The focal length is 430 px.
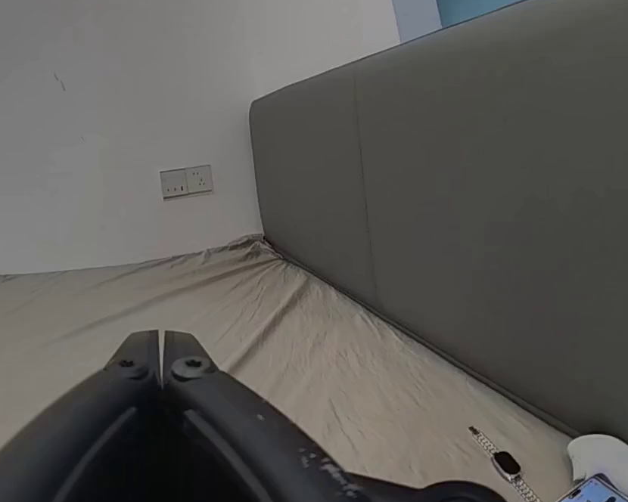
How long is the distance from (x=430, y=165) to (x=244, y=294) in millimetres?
608

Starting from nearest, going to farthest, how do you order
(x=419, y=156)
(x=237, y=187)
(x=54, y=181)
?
(x=419, y=156), (x=54, y=181), (x=237, y=187)

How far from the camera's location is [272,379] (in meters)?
0.70

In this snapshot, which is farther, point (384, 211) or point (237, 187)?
point (237, 187)

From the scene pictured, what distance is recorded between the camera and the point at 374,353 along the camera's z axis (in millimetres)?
758

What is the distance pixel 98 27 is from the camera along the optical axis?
1.16 m

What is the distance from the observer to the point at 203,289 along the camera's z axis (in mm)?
1124

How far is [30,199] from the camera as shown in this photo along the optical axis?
119.1cm

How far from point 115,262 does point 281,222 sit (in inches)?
23.28

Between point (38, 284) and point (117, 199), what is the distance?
0.39 meters

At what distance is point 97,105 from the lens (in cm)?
121.8

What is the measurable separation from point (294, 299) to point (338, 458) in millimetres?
528

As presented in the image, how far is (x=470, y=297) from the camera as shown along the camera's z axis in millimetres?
615

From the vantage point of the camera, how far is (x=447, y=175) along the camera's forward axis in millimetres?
603

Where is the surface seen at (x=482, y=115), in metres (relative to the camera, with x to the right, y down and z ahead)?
(0.222, -0.155, 0.515)

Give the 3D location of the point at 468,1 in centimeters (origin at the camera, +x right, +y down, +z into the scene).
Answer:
(240.3, -321.6, 520.9)

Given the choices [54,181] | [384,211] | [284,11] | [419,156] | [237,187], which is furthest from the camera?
[237,187]

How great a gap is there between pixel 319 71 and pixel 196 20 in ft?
2.01

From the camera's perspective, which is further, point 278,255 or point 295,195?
point 278,255

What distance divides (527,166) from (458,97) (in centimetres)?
13.7

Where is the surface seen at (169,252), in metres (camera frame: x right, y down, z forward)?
(-0.496, 0.012, 1.439)

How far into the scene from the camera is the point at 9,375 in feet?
2.12

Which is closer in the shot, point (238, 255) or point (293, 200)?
point (293, 200)
